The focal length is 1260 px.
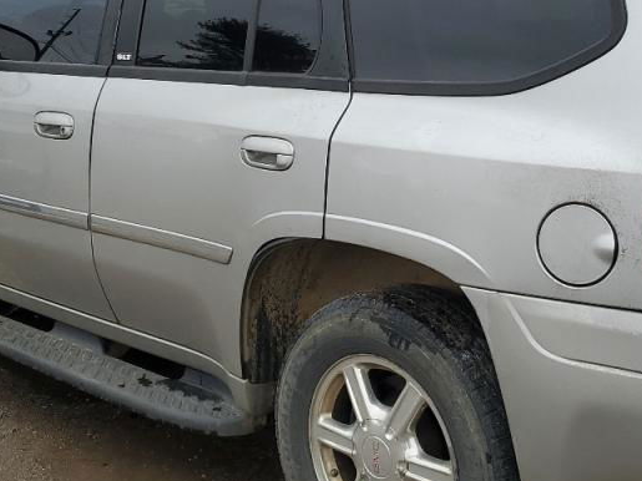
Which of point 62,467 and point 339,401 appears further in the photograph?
point 62,467

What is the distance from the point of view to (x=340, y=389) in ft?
10.5

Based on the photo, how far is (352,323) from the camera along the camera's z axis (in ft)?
9.91

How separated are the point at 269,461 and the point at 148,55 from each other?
4.37ft

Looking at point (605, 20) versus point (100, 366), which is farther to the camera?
point (100, 366)

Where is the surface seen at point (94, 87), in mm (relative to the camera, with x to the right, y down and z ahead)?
(-669, -452, 3744)

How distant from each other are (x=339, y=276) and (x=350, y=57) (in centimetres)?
61

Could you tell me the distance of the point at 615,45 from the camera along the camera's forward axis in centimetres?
258

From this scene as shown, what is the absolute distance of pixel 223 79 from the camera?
11.1 ft

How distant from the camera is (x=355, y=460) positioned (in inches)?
123

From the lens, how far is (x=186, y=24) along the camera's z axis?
11.7 feet

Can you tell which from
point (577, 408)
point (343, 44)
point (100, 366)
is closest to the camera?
point (577, 408)

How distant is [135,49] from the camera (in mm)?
3674

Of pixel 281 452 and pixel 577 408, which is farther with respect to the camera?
pixel 281 452

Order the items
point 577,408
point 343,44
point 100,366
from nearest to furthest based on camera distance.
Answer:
point 577,408, point 343,44, point 100,366

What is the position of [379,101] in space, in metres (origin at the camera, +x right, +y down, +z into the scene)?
(0.14, -0.33, 2.98)

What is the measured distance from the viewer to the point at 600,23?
2631mm

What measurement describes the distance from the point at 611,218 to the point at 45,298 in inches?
86.8

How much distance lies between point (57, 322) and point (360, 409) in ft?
4.93

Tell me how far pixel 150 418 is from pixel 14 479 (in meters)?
0.46

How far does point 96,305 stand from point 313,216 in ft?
3.63

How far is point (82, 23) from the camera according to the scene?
3.89 meters

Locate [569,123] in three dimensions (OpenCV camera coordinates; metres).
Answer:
(0.52, -0.24, 2.60)
